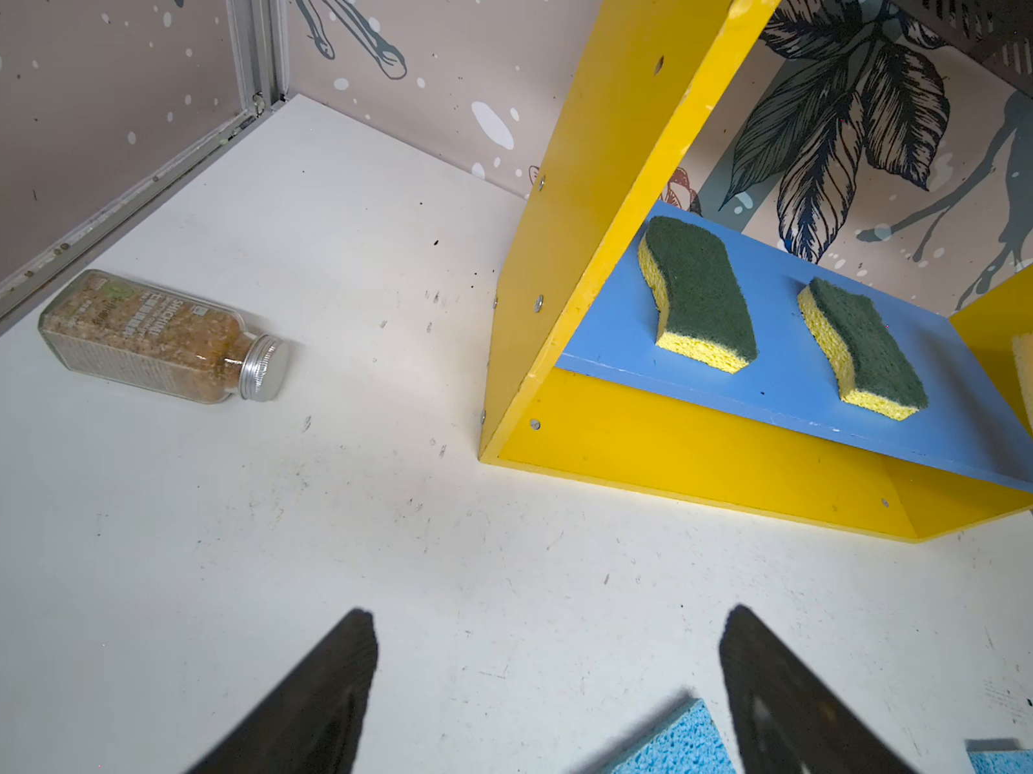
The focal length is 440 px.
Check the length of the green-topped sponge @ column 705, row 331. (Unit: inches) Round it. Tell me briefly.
I make the green-topped sponge @ column 705, row 331 about 4 inches.
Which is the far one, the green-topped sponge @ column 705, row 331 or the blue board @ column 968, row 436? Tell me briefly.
The more distant is the blue board.
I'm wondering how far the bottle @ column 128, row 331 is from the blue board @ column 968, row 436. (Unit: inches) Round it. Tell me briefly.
Straight line: 25 inches.
